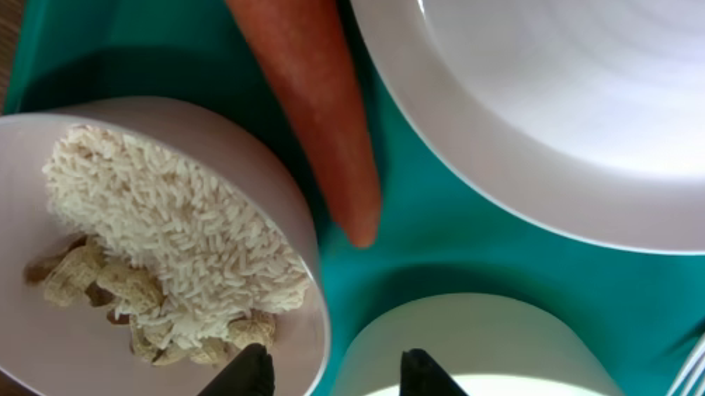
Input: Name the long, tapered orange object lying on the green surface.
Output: It is a carrot.
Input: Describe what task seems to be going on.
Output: The gripper seems to be handling food and dishes on a green tray.
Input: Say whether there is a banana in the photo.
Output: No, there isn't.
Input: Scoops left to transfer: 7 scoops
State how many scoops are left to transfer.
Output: 7 scoops
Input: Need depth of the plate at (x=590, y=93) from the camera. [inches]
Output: 5.0
